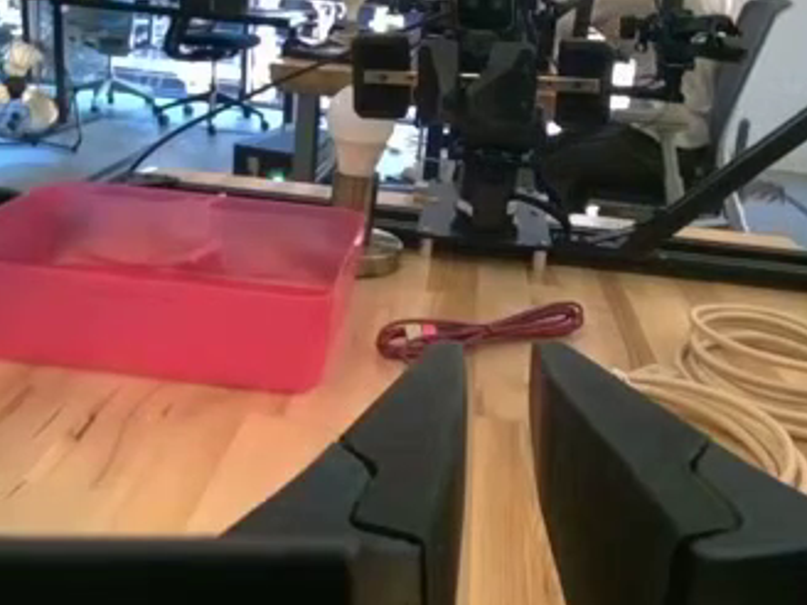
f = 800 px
Question: how far left or right do the fingers have to go to be in line with the pink bin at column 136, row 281
(Unit: inches) Positive means right.
Answer: -7.2

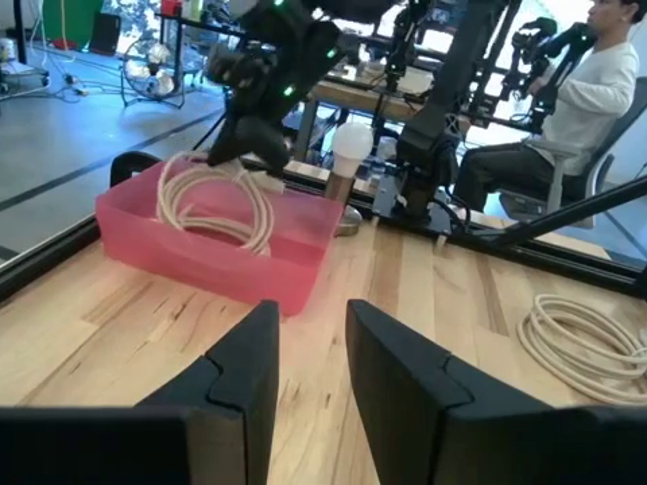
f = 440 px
Question: how far left or right do the fingers have to go to be in line with the pink bin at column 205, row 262
(Unit: inches) Count right as positive.
Answer: -3.3

